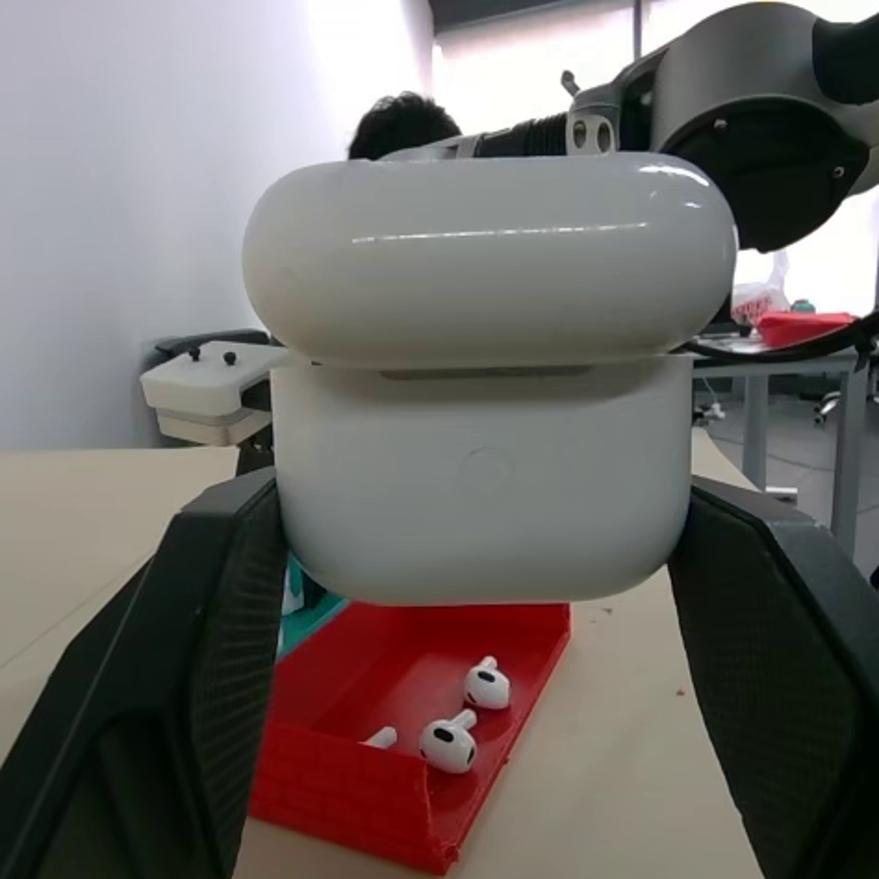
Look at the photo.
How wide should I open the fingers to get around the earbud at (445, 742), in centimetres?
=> 2.0 centimetres
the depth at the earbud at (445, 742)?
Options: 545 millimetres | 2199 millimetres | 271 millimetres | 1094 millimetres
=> 271 millimetres
